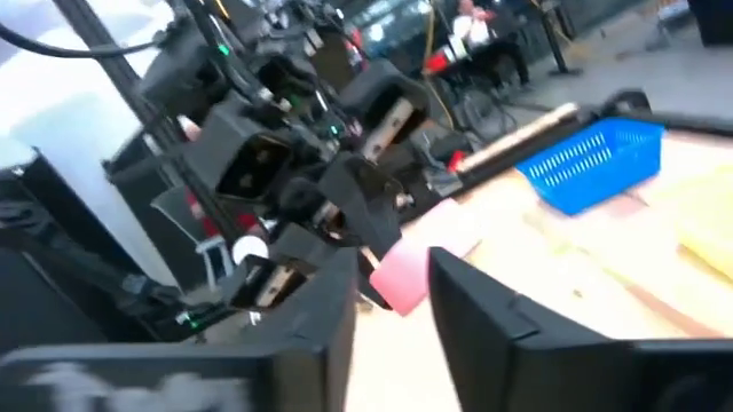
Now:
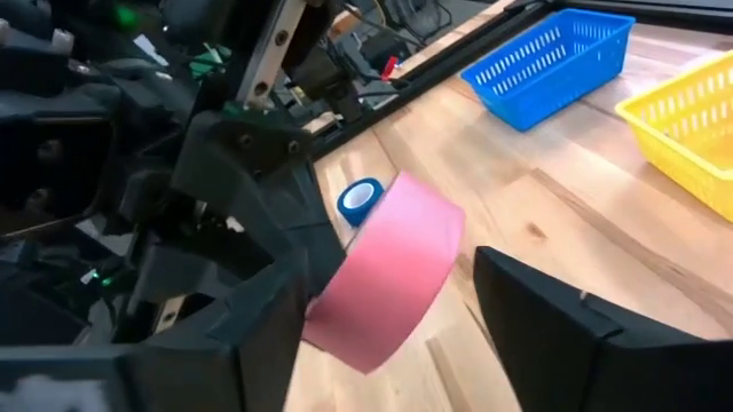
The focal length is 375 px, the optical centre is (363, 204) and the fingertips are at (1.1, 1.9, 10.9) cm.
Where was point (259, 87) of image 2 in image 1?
[375, 148]
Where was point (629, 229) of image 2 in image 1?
[659, 294]
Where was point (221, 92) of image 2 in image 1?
[354, 146]
